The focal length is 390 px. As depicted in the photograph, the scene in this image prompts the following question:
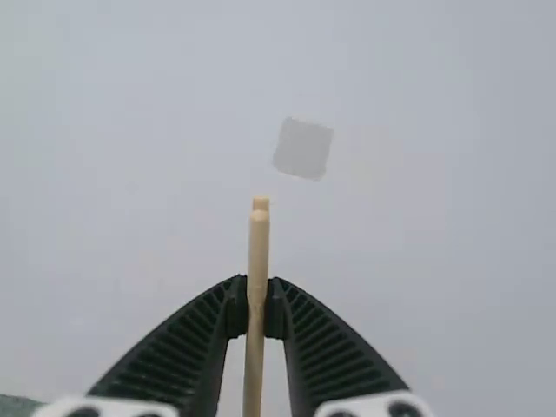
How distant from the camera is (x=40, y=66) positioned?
0.42 metres

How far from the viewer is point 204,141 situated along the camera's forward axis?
0.43 meters

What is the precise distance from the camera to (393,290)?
45.0 centimetres

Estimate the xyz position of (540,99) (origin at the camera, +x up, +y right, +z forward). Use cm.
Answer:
(11.8, 27.4, 42.2)

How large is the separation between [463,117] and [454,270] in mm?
168

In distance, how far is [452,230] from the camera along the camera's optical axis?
0.43 m

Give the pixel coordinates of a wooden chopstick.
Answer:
(258,252)

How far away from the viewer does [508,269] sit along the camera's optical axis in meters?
0.44

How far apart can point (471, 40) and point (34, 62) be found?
470 millimetres

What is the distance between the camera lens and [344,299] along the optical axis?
0.46m

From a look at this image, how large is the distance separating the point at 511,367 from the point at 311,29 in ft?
1.46

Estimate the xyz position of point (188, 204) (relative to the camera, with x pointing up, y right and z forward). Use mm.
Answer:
(5, -110, 444)

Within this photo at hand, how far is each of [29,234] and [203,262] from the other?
0.679ft

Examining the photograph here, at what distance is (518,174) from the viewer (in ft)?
1.42

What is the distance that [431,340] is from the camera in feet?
1.51
